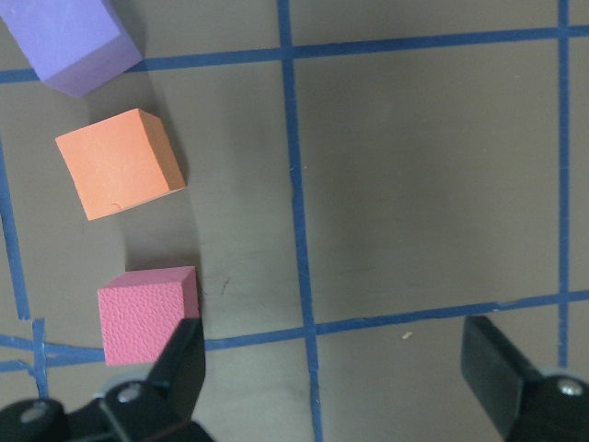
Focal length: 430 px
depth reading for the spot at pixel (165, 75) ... 14 in.
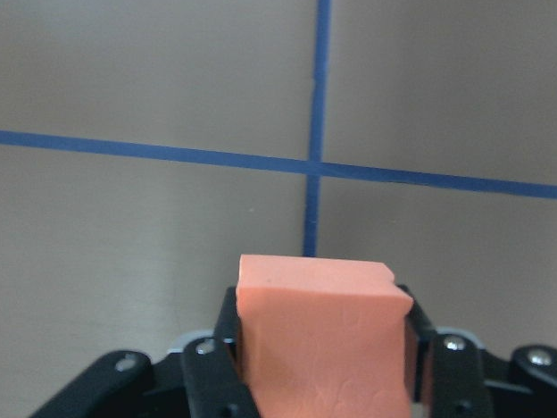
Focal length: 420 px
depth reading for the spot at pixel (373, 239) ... 12 in.
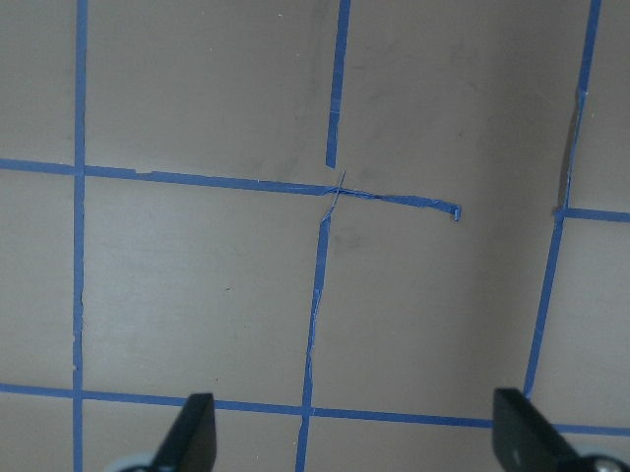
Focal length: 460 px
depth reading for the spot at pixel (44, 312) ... 19 in.
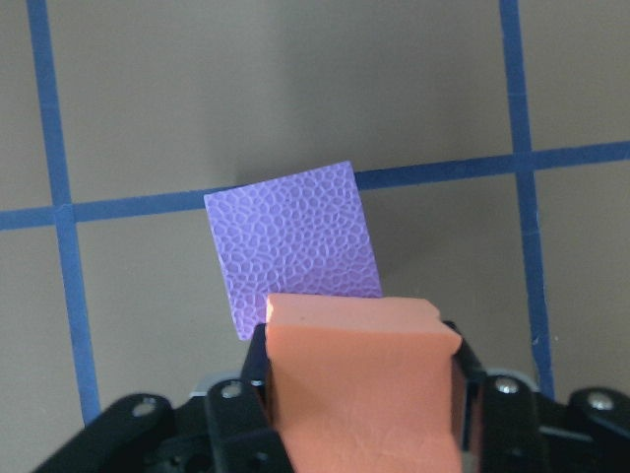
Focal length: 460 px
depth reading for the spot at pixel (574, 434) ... 4 in.
